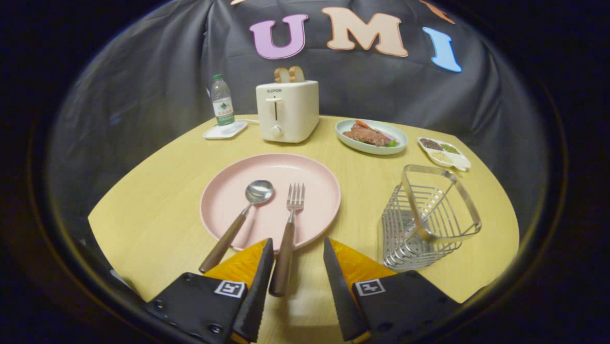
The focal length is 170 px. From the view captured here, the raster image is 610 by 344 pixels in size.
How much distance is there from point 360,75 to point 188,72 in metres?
0.849

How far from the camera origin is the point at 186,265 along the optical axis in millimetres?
142

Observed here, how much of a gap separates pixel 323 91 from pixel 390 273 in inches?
29.66

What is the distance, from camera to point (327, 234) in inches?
7.96

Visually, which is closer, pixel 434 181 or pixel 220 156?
pixel 434 181

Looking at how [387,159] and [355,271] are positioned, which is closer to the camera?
[355,271]

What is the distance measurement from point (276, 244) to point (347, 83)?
71.7 cm

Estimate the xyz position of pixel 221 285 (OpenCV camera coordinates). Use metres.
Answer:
(-0.043, 0.067, 0.059)

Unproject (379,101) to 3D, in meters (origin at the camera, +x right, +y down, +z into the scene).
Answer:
(0.321, -0.350, 0.619)

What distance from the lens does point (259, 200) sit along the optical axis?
245mm

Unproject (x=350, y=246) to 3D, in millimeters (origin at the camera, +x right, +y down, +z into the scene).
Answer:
(57, 105, 183)

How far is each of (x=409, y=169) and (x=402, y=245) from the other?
0.092 meters

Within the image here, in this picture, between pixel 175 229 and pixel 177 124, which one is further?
pixel 177 124

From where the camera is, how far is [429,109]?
1.803 ft

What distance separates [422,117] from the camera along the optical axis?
0.584 meters

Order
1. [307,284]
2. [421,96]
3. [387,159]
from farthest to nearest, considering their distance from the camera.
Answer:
1. [421,96]
2. [387,159]
3. [307,284]

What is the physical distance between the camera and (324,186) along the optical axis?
26.6 cm

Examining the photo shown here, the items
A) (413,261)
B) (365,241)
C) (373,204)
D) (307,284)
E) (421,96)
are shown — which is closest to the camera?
(413,261)

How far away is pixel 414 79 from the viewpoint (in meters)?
0.499

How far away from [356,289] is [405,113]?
77.6 centimetres

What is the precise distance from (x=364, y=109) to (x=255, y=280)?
75.8 cm

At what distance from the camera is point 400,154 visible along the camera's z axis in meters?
0.372

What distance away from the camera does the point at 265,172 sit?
307 mm
